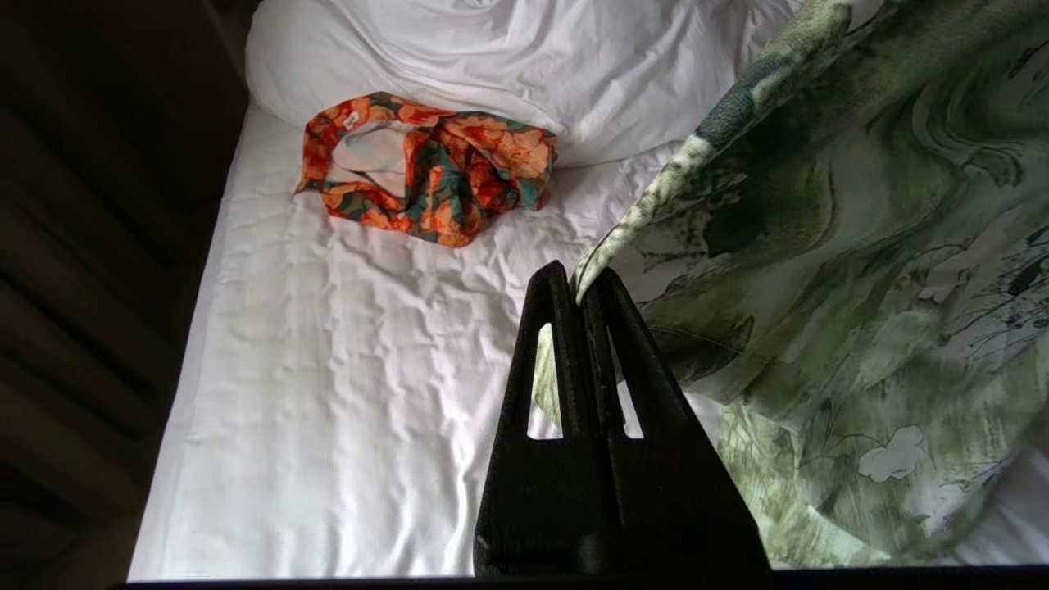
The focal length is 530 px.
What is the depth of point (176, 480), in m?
0.599
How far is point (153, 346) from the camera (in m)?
1.349
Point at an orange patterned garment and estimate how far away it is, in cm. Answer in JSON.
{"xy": [416, 169], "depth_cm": 78.8}
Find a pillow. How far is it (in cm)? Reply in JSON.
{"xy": [606, 70], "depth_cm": 81.6}
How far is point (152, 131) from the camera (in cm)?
159.2
